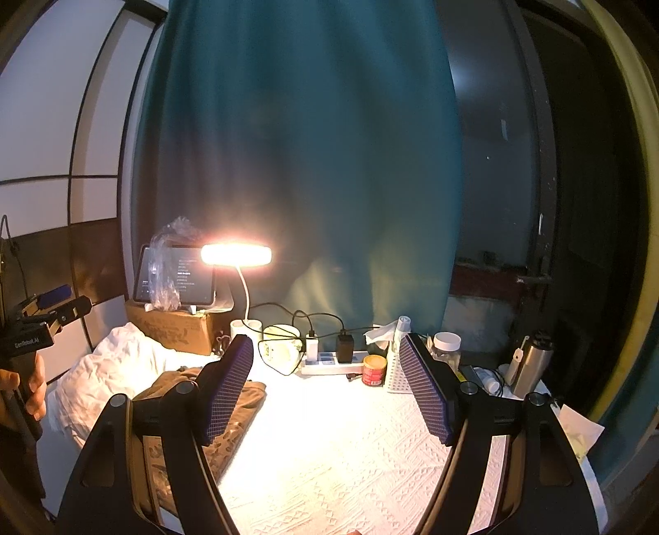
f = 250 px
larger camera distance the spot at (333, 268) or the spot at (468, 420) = The spot at (333, 268)
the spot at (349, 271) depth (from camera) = 584 mm
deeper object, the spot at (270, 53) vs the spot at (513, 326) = The spot at (513, 326)
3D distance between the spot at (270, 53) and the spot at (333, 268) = 571 mm
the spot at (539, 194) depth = 492 mm
